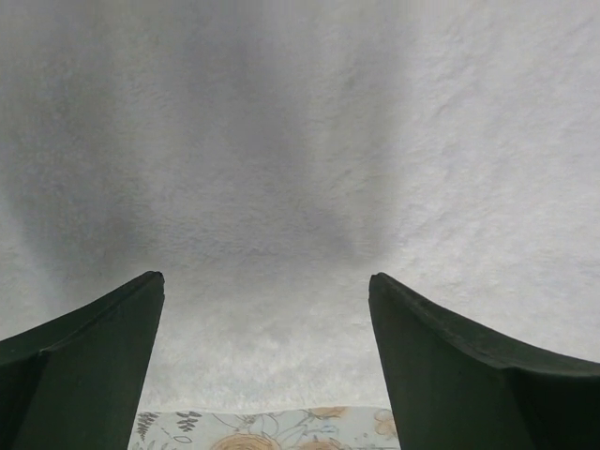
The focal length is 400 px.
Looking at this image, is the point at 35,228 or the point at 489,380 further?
the point at 35,228

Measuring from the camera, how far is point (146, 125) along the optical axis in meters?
0.14

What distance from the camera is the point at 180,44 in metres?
0.13

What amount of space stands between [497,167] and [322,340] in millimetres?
104

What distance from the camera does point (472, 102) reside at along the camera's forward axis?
149 mm

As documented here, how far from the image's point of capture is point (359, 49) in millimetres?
136

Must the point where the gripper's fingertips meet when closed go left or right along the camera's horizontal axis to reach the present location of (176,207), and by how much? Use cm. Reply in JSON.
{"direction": "left", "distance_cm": 3.4}

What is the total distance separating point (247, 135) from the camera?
14.3cm

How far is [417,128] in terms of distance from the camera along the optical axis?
5.91 inches

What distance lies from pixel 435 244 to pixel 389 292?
0.06 m

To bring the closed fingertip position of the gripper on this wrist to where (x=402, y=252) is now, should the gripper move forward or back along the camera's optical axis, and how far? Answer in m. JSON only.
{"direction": "forward", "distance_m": 0.025}

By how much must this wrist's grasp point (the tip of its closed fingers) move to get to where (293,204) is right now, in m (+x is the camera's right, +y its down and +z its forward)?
(0.010, -0.029, 0.008)

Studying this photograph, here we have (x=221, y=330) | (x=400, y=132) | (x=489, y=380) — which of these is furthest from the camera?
(x=221, y=330)

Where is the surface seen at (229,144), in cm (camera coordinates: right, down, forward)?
(-2.6, -2.9, 14.4)

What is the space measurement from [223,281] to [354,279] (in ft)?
0.18

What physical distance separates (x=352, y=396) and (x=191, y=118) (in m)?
0.15

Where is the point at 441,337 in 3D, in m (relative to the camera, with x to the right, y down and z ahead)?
(0.031, 0.025, 0.090)

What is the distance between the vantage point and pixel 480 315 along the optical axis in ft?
0.63

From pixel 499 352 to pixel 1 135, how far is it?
159 mm

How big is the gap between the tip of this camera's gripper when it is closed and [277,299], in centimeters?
2.7

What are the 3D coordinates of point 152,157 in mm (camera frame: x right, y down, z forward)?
(-53, -24, 141)

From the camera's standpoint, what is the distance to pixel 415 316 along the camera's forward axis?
10.5cm

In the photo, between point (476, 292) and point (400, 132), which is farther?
point (476, 292)

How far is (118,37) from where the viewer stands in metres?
0.12

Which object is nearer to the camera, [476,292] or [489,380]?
[489,380]

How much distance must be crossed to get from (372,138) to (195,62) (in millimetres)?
67

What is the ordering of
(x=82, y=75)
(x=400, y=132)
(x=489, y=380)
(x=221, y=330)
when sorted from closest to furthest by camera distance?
1. (x=489, y=380)
2. (x=82, y=75)
3. (x=400, y=132)
4. (x=221, y=330)
